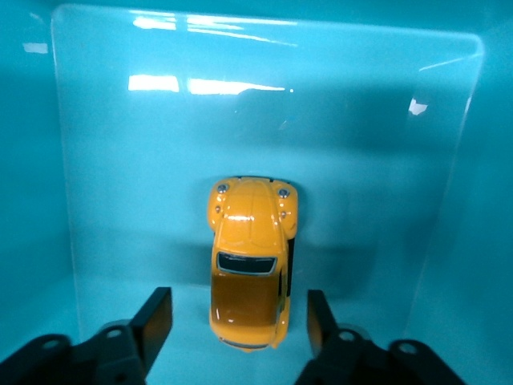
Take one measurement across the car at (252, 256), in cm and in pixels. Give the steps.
Actual size ≈ 9.3 cm
Edge pixels: (252, 177), (252, 350)
Apparent size = 350 - 177 = 173 px
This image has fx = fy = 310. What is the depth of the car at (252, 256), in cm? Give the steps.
Depth = focal length * actual size / apparent size = 310 * 9.3 / 173 = 16.7 cm
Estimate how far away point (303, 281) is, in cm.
19.4
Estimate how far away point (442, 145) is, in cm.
16.1
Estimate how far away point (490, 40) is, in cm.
14.1
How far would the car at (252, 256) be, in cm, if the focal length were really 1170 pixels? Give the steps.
Depth = focal length * actual size / apparent size = 1170 * 9.3 / 173 = 62.9 cm
